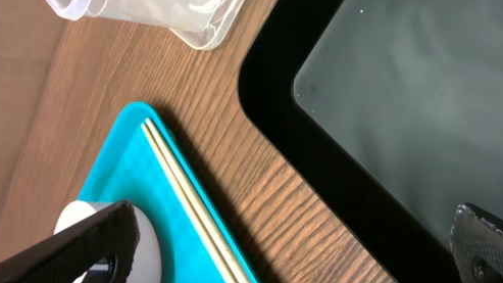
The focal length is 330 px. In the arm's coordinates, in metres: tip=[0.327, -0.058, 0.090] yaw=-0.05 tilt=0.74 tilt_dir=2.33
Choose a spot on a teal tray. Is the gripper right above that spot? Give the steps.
Teal tray: at (127, 177)
Where the gripper would land: (397, 172)
Error right in the picture ≈ -0.272 m
Error up in the picture ≈ -0.031 m
Picture right, in the arm's axes = (cos(yaw), sin(yaw)) = (cos(-0.05), sin(-0.05)) = (0.999, -0.050)
Picture up, in the arm's axes = (-sin(yaw), cos(yaw)) = (0.050, 0.999)
Move = error right · picture right + error up · picture up = -0.272 · (0.999, -0.050) + (-0.031) · (0.050, 0.999) = (-0.273, -0.017) m
Target = tip + move = (0.327, -0.058) + (-0.273, -0.017) = (0.054, -0.075) m
Length of the move = √((-0.273)² + (-0.017)²) = 0.274 m
Lined up (within 0.02 m)? 0.274 ≥ 0.02, so no
